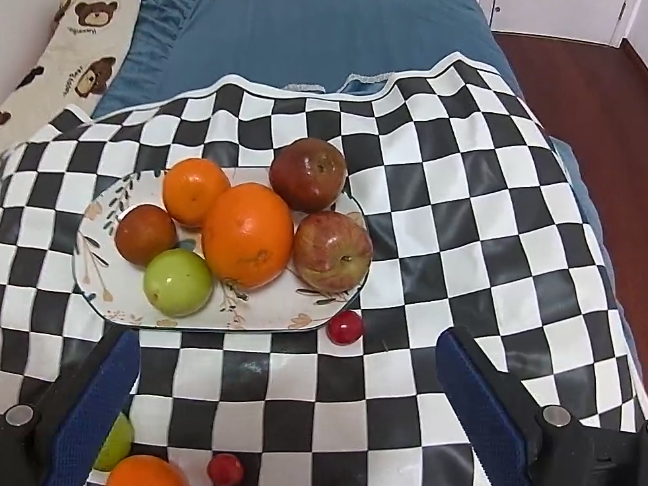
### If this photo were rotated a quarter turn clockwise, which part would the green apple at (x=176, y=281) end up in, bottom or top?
top

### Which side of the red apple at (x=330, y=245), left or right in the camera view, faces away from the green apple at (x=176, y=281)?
right

